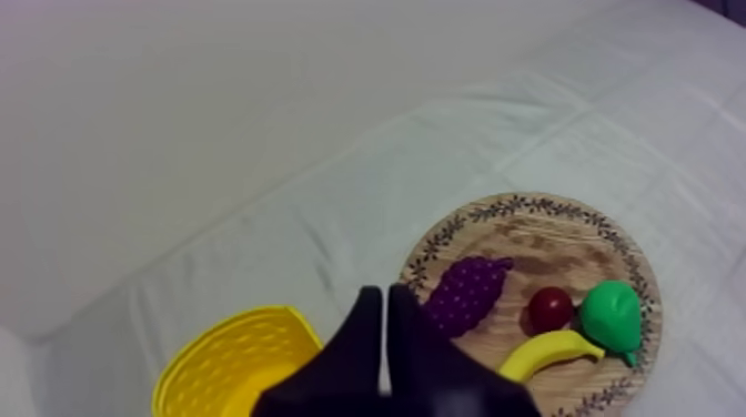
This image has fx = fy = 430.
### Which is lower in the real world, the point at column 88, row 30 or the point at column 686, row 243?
the point at column 686, row 243

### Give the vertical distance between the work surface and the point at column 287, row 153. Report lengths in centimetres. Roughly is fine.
4 cm

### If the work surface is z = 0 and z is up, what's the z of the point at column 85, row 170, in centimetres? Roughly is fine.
20 cm

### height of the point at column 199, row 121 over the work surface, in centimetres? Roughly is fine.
17 cm

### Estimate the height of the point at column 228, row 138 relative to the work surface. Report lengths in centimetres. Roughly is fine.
12 cm

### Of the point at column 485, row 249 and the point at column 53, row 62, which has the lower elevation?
the point at column 485, row 249

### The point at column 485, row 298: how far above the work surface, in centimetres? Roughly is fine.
4 cm

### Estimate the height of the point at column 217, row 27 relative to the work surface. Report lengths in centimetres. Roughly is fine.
28 cm

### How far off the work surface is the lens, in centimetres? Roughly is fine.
47 cm

